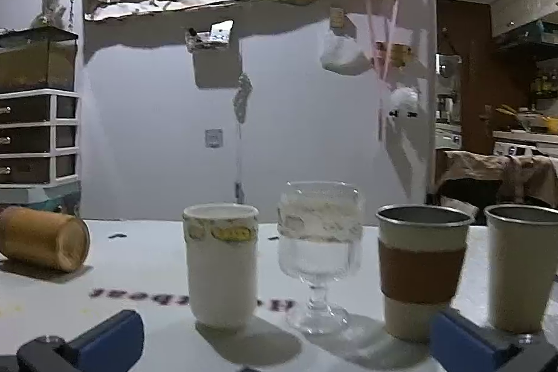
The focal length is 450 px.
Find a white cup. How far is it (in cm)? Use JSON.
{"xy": [219, 231], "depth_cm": 35.3}
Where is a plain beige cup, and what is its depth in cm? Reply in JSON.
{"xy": [528, 236], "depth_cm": 33.5}
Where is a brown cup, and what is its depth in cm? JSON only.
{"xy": [45, 239], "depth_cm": 47.7}
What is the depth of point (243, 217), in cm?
36.1
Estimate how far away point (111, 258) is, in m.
0.57
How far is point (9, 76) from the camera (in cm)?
116.7
